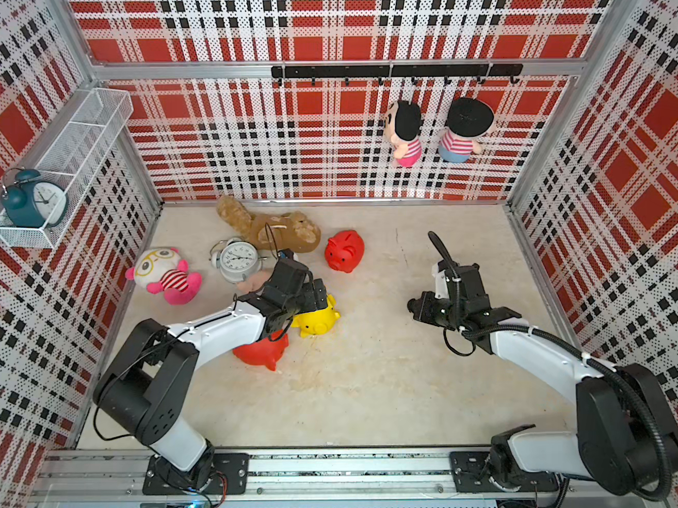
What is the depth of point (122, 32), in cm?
86.0
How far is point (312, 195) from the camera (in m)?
1.25
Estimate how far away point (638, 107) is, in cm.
79.4
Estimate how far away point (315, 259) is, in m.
1.09
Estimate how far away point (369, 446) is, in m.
0.79
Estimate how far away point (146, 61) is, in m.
0.91
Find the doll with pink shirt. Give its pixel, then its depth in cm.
(402, 120), 98.6 cm
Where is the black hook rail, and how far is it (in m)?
(480, 71), 0.903 m
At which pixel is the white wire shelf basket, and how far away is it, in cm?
(72, 161), 80.2 cm
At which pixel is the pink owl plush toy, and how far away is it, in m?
(162, 269), 0.994 m
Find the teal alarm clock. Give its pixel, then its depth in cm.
(30, 201), 62.2 cm
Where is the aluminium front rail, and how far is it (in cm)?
(352, 491), 74.2 cm
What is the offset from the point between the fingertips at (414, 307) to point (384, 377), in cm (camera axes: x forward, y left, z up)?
-3.3, 7.8, -15.7
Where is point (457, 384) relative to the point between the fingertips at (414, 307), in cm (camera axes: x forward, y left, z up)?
-4.6, -8.8, -16.9
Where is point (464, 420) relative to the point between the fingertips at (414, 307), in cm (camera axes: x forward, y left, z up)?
-8.8, -8.6, -23.1
